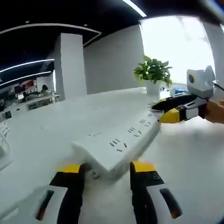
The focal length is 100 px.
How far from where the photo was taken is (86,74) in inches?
126.16

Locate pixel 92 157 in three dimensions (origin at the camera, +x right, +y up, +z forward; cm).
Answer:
(-2.3, -5.4, 10.8)

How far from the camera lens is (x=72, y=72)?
244.3 centimetres

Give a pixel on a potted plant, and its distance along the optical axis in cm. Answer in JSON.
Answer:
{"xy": [153, 71], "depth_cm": 74.2}

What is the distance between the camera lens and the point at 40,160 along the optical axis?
0.123 meters

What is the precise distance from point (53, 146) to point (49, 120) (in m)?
0.191

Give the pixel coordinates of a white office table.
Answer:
(203, 158)

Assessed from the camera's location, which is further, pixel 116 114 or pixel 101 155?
pixel 116 114

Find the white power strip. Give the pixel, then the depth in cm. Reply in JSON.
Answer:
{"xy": [121, 142], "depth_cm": 13.5}

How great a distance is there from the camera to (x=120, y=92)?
962mm

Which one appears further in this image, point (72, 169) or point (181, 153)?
point (181, 153)

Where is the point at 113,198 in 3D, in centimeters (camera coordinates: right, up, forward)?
(0.3, -9.0, 7.4)

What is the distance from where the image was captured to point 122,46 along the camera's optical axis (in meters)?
2.187

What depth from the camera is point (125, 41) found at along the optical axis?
207.9cm

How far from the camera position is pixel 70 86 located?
2.503 m

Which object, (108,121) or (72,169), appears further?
(108,121)

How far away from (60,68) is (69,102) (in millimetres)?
2227

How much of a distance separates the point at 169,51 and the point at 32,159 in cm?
244.7

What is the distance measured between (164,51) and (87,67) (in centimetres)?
244.6

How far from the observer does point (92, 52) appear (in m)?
2.801
